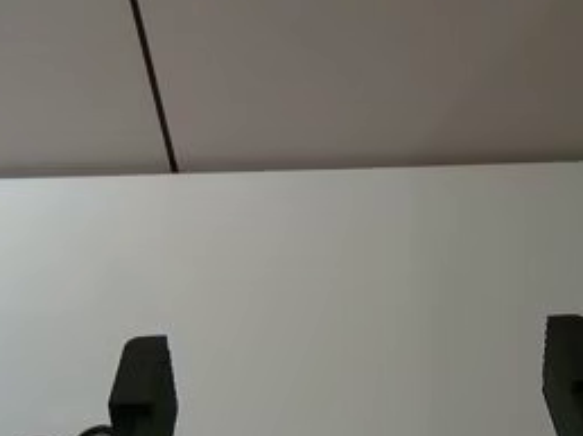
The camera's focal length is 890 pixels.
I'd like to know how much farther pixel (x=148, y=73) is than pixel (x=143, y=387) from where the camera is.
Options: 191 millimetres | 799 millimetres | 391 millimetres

391 millimetres

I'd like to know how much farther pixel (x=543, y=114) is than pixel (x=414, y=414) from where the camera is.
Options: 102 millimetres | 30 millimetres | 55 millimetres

102 millimetres

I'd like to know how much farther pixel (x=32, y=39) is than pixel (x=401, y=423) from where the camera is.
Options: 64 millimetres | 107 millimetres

107 millimetres

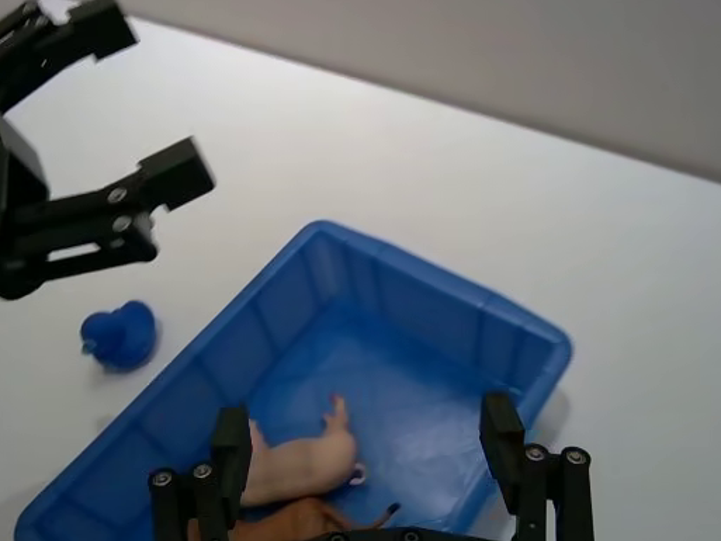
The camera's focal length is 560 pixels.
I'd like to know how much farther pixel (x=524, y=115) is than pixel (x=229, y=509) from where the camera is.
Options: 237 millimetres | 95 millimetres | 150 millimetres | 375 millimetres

375 millimetres

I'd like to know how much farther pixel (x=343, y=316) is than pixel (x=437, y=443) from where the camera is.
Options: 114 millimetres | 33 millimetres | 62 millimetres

62 millimetres

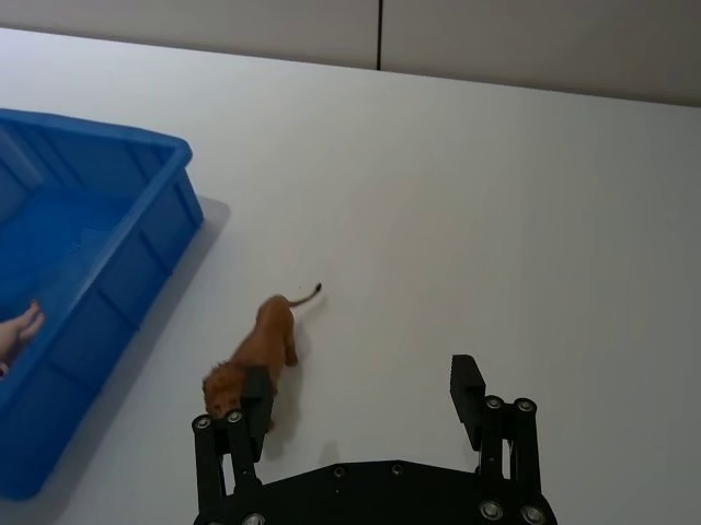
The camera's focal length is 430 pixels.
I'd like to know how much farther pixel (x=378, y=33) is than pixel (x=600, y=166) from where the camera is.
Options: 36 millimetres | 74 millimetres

74 millimetres

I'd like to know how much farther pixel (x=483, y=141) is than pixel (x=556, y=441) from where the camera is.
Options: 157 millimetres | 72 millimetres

157 millimetres

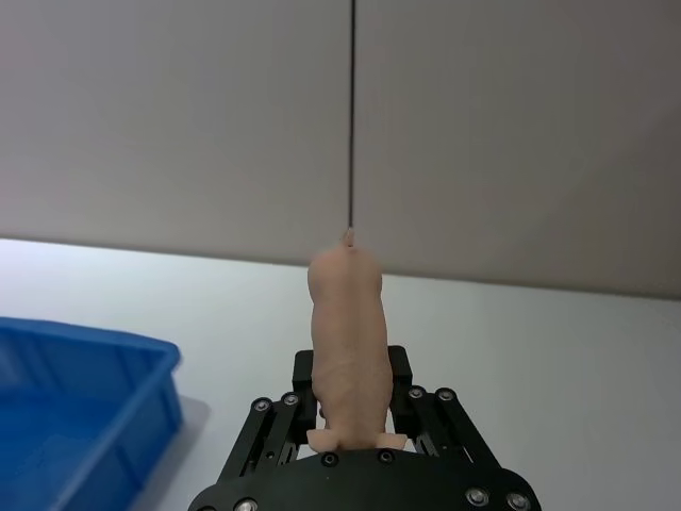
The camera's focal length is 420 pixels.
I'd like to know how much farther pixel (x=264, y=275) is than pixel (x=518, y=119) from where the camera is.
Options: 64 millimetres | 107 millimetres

107 millimetres

